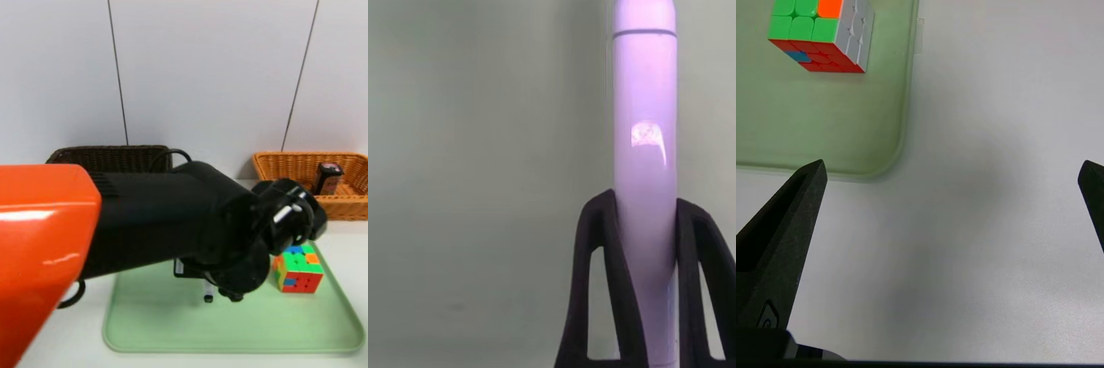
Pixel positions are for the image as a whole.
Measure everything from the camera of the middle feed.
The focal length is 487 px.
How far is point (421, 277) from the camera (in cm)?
17.8
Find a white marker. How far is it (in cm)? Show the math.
Pixel: (643, 102)
Edges: (616, 196), (676, 196)
Apparent size = 676 − 616 = 60 px
Actual size ≈ 1.7 cm
Distance = focal length × actual size ÷ apparent size = 487 × 1.7 ÷ 60 = 13.8 cm
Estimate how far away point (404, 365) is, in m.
0.180
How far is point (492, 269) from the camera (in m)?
0.177
